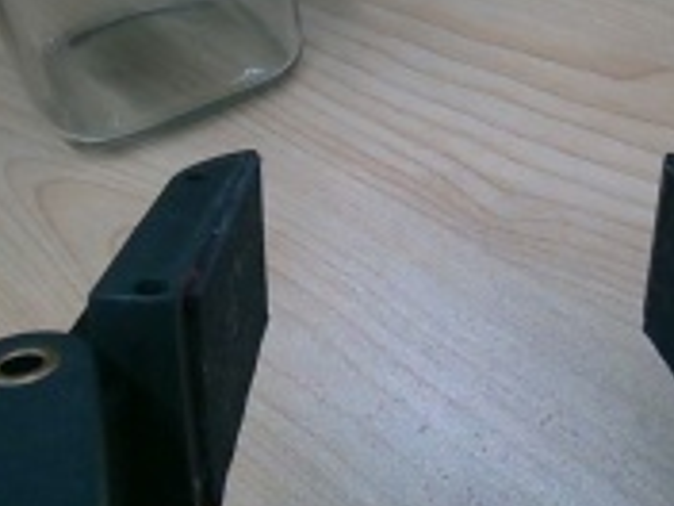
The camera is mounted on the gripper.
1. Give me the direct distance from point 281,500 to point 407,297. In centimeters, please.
~4.9 cm
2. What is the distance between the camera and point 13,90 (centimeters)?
It's about 24.0 cm away.
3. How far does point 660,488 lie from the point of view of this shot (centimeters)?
It's 13.8 cm away.
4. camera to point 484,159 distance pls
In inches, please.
Depth: 7.8 in.
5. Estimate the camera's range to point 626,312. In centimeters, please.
It's roughly 16.3 cm from the lens.
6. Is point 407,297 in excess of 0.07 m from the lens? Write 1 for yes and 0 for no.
1
